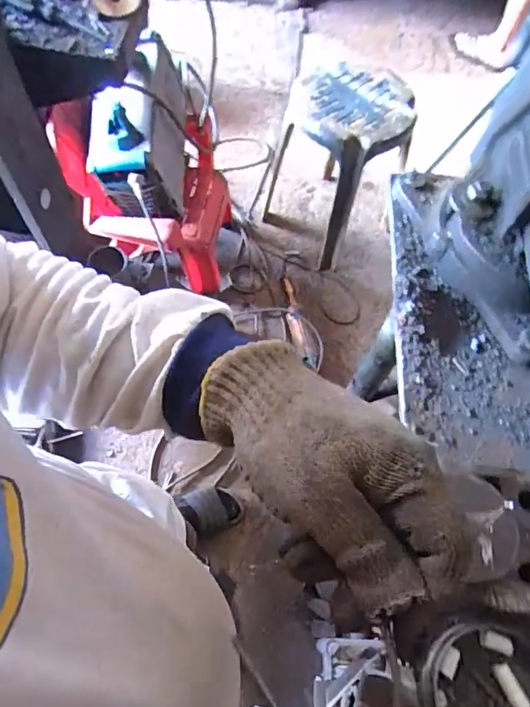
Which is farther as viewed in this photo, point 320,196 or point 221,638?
point 320,196

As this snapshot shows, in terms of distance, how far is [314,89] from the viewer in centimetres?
140.7

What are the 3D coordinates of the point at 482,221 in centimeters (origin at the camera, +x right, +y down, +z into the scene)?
(19.9, -11.4, 47.6)

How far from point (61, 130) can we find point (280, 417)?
120.6 cm

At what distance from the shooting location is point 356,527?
203 mm

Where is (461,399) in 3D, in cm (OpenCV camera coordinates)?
(17.9, 4.8, 45.3)

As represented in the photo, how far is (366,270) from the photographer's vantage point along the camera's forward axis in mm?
1753

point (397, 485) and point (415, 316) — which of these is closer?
point (397, 485)

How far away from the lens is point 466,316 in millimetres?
487

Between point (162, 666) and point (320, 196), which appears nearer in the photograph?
point (162, 666)

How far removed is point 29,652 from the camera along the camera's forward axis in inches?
7.01

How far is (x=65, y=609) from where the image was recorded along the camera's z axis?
0.202 meters

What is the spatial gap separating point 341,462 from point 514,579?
22.2 cm

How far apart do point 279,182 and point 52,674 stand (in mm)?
1694

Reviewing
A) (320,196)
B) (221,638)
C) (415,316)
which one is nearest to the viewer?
(221,638)

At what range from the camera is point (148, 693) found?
218 millimetres

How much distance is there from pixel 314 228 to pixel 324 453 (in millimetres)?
1565

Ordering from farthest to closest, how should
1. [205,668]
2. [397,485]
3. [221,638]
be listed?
1. [221,638]
2. [205,668]
3. [397,485]

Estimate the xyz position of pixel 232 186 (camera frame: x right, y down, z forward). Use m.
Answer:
(-0.118, -0.562, 1.832)

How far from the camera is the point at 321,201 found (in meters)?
1.738

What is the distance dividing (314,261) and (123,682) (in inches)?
58.72

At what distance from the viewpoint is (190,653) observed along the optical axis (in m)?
0.255

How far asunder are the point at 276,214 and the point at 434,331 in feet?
4.381
